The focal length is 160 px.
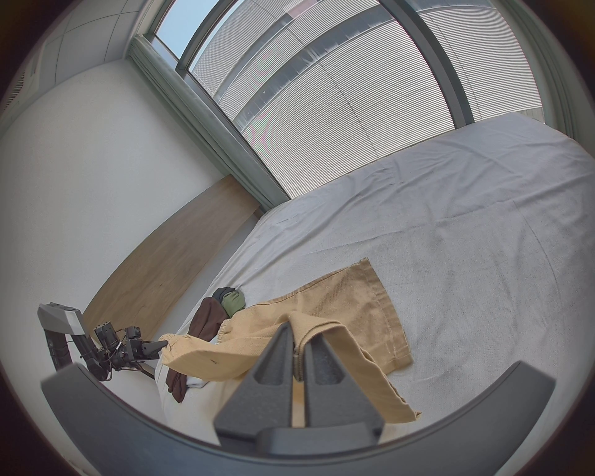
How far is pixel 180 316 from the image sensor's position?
0.767 metres

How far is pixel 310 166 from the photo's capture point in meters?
1.134

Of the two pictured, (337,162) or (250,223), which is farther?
(250,223)

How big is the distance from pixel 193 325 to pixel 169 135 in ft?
4.728

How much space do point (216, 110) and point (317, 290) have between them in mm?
1511

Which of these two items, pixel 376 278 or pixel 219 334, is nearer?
pixel 376 278

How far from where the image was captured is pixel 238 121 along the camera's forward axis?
1.086m

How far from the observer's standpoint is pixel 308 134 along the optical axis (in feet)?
3.233

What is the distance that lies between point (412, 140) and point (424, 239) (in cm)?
87.3

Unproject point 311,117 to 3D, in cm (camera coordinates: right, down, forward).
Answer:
(9.9, -78.8, 90.1)

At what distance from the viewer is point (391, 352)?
17.7 centimetres

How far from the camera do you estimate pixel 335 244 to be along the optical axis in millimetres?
483

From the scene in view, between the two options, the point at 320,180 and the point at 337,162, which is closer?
the point at 337,162

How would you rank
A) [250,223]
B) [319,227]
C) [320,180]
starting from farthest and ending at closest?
[250,223] → [320,180] → [319,227]

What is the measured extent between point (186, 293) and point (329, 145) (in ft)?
4.332

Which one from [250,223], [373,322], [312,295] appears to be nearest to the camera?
[373,322]

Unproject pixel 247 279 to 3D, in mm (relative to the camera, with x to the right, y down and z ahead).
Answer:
(-211, 179, 660)

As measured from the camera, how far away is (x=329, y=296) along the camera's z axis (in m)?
0.333

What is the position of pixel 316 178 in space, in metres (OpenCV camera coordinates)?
(0.152, -0.451, 1.175)

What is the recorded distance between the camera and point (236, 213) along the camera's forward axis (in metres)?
1.238

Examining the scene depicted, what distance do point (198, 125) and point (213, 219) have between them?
790 mm

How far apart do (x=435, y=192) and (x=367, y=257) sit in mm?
281

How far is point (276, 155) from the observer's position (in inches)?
46.25
